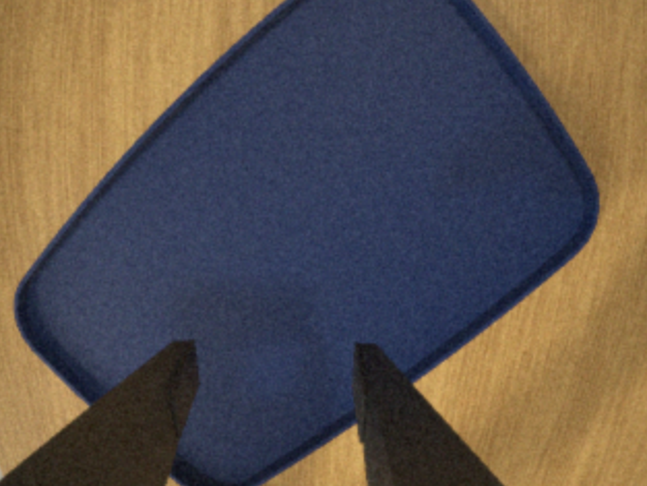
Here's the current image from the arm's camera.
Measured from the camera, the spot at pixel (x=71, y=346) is 26 centimeters away.
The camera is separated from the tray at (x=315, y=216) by 24 centimeters.
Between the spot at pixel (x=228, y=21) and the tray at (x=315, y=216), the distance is 11 centimeters.
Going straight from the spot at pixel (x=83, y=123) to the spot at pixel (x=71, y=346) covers 13 centimeters.
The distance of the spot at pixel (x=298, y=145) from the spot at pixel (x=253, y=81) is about 4 centimeters.
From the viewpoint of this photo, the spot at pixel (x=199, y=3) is 21 centimeters away.
